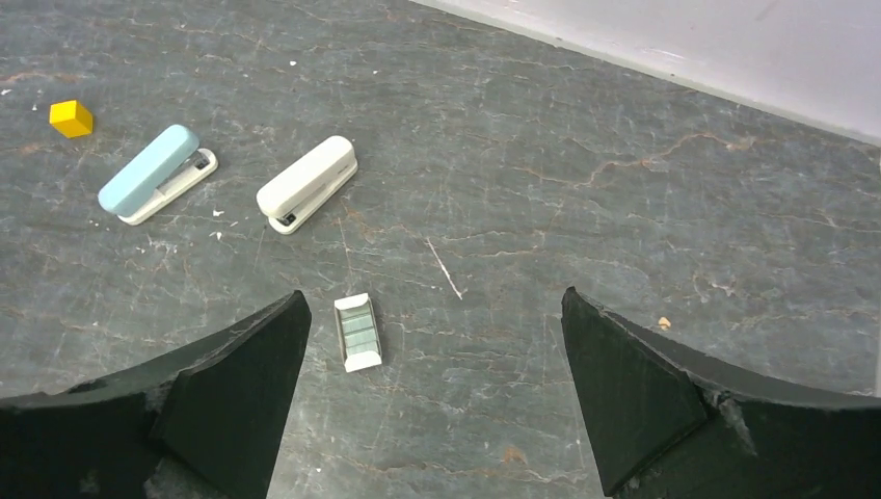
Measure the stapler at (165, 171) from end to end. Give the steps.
Actual span ≈ 9.9 cm
Edge pixels: (117, 214), (198, 142)
Apparent span = √((198 − 117)² + (214 − 142)²) = 108 px
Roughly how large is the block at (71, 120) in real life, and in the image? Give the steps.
Actual span ≈ 3.7 cm
Edge pixels: (67, 101), (75, 137)
Apparent span = √((75 − 67)² + (137 − 101)²) = 37 px
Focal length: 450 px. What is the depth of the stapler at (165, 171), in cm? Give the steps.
Depth = focal length × actual span / apparent span = 450 × 9.9 / 108 = 41.2 cm
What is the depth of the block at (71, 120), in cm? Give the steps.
Depth = focal length × actual span / apparent span = 450 × 3.7 / 37 = 45.0 cm
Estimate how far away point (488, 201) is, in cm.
44.4
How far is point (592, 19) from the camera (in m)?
0.513
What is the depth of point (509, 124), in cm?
48.1
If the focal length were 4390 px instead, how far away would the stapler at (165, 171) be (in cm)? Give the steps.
Depth = focal length × actual span / apparent span = 4390 × 9.9 / 108 = 402.4 cm
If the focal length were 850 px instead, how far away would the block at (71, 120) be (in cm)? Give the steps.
Depth = focal length × actual span / apparent span = 850 × 3.7 / 37 = 85.0 cm
